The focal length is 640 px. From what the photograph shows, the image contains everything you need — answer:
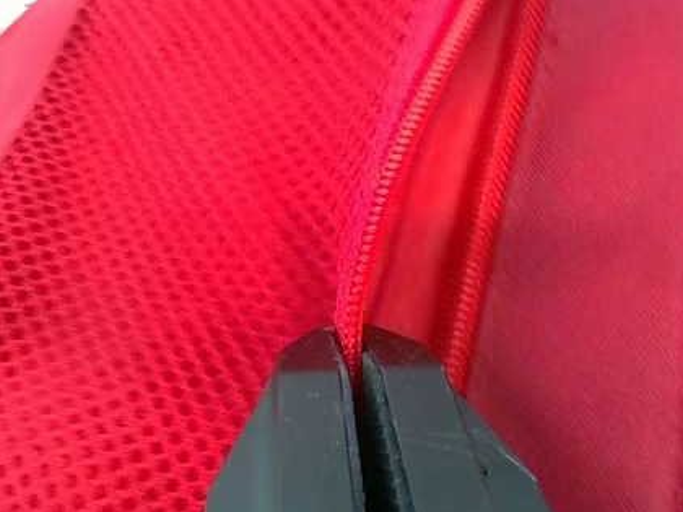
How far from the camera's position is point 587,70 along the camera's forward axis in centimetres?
12.3

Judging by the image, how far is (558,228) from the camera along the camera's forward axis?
4.41 inches

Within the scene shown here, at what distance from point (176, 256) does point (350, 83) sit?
0.049 meters

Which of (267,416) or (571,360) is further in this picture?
(571,360)

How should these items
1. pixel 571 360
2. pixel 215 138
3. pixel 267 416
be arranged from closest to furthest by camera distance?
1. pixel 267 416
2. pixel 571 360
3. pixel 215 138

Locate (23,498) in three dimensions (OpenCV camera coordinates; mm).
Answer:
(-53, 41, 101)

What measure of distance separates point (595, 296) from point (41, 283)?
10.3cm

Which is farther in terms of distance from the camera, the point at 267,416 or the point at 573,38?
the point at 573,38

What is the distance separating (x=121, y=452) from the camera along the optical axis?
103mm

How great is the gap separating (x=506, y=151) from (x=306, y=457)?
0.072 m

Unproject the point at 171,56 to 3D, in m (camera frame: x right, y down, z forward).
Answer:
(-0.040, -0.047, 0.151)

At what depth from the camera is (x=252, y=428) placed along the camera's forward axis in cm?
6.9

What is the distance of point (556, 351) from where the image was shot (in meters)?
0.103

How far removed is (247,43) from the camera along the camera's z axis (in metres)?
0.143

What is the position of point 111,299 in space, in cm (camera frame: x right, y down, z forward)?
(-4.5, 0.9, 12.0)

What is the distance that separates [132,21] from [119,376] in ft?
0.306

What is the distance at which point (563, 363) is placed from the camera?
10.2 cm

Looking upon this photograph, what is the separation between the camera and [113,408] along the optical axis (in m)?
0.108

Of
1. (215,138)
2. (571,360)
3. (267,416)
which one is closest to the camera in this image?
(267,416)

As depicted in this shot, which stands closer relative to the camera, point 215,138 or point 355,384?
point 355,384

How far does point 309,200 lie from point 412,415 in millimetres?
59

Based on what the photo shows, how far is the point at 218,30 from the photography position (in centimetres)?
14.8
